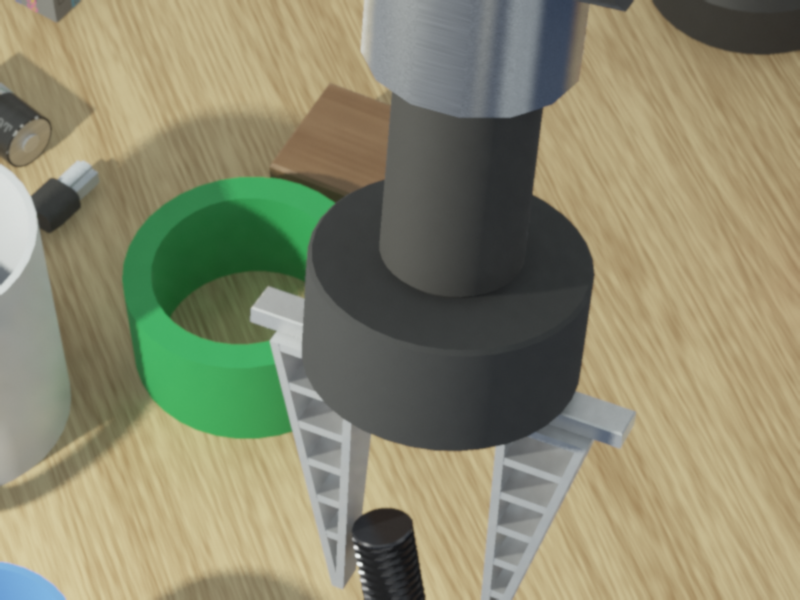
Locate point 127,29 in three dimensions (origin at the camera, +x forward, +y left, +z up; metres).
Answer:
(1.329, 0.124, 0.123)

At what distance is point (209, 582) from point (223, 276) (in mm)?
153

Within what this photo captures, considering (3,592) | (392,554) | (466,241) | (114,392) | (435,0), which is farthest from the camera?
(114,392)

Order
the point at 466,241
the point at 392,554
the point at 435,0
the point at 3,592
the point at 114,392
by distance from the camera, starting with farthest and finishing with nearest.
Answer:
the point at 114,392
the point at 3,592
the point at 392,554
the point at 466,241
the point at 435,0

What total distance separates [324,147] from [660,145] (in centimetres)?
15.1

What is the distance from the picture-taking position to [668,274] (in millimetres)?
1231

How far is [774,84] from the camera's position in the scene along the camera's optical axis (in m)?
1.296

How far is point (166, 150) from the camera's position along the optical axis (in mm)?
1282

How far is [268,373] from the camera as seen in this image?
1.151 m

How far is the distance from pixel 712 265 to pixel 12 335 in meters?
0.305

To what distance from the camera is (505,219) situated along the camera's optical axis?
2.617 ft

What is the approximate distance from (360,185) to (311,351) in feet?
1.306

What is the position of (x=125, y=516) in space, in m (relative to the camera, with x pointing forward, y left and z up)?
(1.163, 0.109, -0.086)

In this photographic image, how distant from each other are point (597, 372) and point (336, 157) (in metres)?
0.145

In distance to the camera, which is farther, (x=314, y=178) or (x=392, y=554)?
(x=314, y=178)

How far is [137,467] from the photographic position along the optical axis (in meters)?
1.177

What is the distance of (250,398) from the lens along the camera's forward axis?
116.2cm

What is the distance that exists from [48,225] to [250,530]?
17.9 cm

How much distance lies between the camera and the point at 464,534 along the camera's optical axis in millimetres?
1152

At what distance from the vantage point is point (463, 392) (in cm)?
80.6

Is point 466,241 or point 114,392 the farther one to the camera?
point 114,392

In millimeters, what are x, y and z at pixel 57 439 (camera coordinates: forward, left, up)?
(1186, 139, -57)

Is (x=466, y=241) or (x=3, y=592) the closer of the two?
(x=466, y=241)
